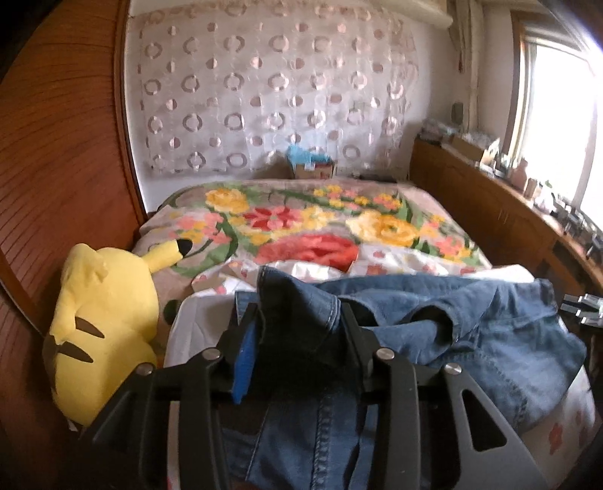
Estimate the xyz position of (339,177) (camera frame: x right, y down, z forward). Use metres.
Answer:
(0.338, -0.622, 1.894)

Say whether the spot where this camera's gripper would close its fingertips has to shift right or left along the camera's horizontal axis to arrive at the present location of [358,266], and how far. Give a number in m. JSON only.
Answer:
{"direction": "right", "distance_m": 0.160}

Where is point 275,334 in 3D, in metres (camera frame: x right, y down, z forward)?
(-0.012, 0.043, 0.114)

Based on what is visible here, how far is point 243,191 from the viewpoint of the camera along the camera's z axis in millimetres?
1094

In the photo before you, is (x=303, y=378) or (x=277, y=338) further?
(x=303, y=378)

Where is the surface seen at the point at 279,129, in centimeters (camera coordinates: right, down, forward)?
(-15.3, -92.8, 161.3)

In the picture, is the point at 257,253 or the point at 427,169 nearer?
the point at 257,253

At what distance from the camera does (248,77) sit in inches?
51.04

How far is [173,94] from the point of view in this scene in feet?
4.05

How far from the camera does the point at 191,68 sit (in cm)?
114.4

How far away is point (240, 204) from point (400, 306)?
0.91 m

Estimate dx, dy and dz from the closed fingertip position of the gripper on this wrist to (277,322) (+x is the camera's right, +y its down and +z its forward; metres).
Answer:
(-0.011, 0.002, -0.016)

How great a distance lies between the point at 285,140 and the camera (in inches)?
66.07

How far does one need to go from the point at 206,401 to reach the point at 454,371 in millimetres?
82

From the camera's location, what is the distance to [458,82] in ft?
4.36

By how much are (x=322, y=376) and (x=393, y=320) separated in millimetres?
98

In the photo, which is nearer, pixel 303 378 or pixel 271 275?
pixel 271 275

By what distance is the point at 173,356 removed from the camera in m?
0.20

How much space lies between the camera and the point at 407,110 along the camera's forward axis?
158.9 cm

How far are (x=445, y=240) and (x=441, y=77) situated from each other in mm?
1799

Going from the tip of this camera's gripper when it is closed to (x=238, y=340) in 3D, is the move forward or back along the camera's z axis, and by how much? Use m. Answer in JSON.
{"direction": "back", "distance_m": 0.046}

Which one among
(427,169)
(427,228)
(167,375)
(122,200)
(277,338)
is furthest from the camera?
(427,169)

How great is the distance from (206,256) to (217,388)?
703 mm

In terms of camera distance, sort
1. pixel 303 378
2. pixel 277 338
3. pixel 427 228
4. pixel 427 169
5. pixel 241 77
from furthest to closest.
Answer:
pixel 427 169, pixel 241 77, pixel 427 228, pixel 303 378, pixel 277 338

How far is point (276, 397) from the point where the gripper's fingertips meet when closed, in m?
0.09

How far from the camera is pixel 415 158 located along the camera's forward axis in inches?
73.62

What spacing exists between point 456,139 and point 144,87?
2.44 meters
